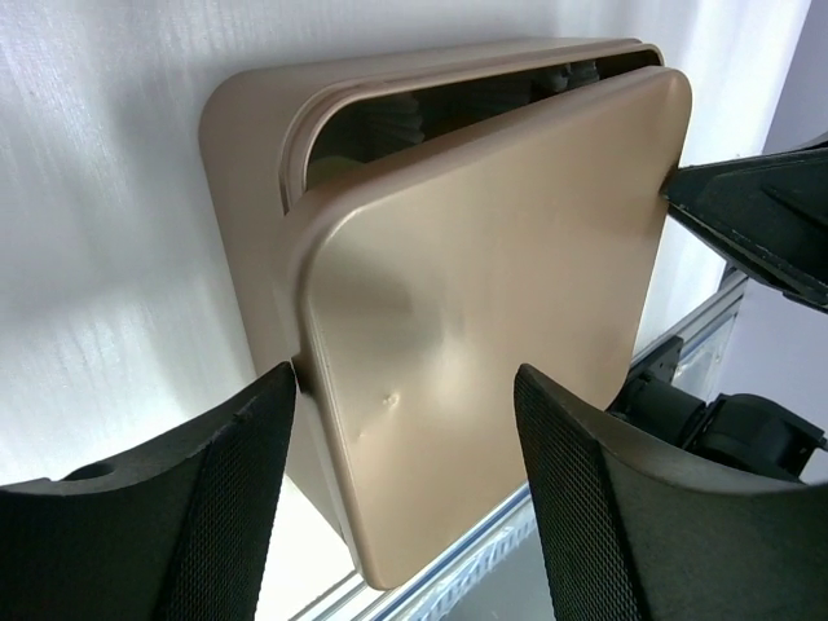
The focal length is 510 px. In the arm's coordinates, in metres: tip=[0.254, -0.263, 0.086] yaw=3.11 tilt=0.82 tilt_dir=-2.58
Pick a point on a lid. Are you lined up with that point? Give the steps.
Lid: at (489, 249)
Spot straight below the gripper: (403, 375)
Error right in the image ~ 0.033 m
Error up in the image ~ 0.032 m
Image right, in the arm's axes = (cos(yaw), sin(yaw)) = (cos(3.11), sin(3.11)) = (-1.000, 0.032)
Image up, in the arm's axes = (-sin(yaw), cos(yaw)) = (-0.032, -1.000)
Move = error right * image right + error up * image up = 0.033 * (-1.000, 0.032) + 0.032 * (-0.032, -1.000) = (-0.034, -0.031) m
Target = tip + move = (0.254, -0.263) + (-0.034, -0.031) = (0.220, -0.294) m
Length of the move = sqrt((-0.034)**2 + (-0.031)**2) = 0.046 m
Lined up (within 0.02 m)? 0.046 >= 0.02, so no
